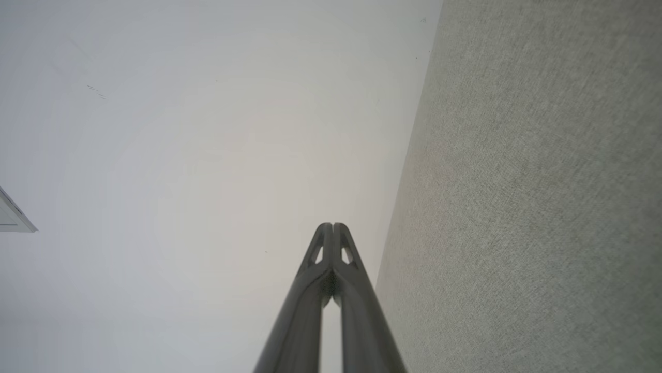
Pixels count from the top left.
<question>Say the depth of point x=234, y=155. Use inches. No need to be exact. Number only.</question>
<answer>20</answer>
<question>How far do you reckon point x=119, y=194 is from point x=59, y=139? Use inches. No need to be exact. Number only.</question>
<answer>6</answer>
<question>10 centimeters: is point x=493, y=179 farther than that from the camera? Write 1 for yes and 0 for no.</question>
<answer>1</answer>
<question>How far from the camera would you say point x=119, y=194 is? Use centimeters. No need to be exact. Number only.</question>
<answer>52</answer>
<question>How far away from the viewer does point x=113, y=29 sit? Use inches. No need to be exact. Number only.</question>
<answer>16</answer>
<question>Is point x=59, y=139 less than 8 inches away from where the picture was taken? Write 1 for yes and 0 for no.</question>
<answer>0</answer>
